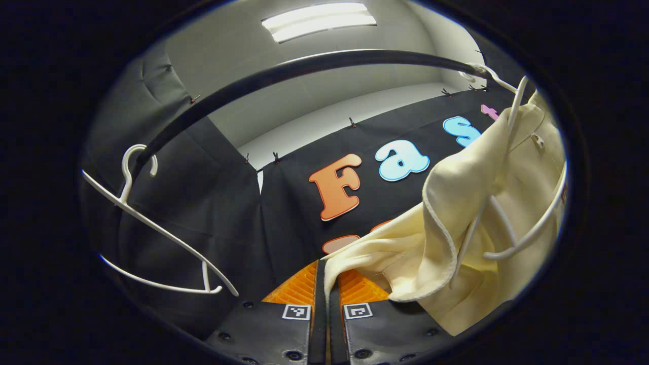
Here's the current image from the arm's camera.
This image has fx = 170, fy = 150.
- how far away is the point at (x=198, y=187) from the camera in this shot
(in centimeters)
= 52.1
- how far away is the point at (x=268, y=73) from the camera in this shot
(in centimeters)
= 9.3
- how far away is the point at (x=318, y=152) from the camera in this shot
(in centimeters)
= 92.2
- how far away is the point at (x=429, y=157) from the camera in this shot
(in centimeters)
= 58.4
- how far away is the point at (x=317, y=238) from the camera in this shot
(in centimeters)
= 63.1
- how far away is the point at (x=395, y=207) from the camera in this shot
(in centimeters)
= 55.5
